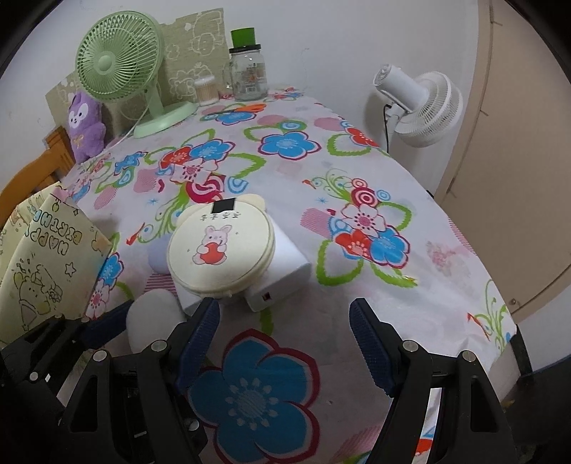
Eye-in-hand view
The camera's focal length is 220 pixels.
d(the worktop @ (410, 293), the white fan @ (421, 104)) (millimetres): 621
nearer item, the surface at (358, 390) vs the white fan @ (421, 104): surface at (358, 390)
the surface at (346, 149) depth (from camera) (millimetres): 258
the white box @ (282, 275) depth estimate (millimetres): 128
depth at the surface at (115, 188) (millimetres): 258
